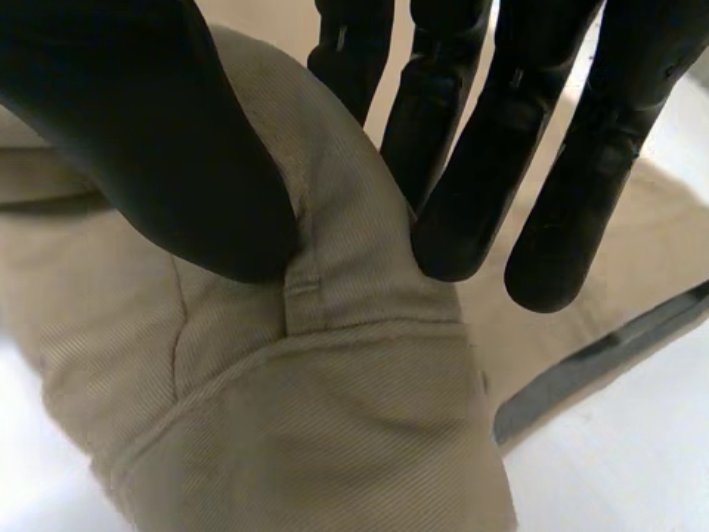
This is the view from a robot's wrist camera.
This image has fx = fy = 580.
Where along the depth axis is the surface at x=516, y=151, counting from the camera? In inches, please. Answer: 4.7
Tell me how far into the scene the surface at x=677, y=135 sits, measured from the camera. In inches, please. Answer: 19.5
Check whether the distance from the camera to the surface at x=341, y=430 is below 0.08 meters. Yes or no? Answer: No.
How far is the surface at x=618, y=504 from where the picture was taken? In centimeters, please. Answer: 20.8
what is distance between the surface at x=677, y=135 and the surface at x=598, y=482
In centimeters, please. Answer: 39.1
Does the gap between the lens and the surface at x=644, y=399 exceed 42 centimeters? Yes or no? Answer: No.
